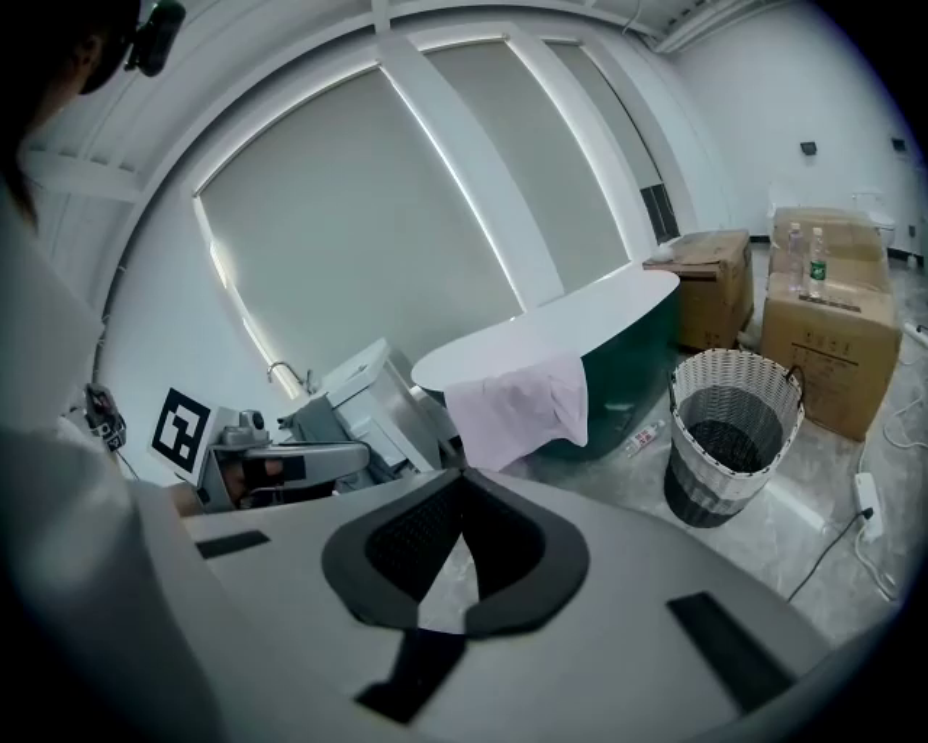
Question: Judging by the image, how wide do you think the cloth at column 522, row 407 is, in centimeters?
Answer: 31.9 cm

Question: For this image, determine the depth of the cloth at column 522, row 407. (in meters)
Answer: 0.495 m

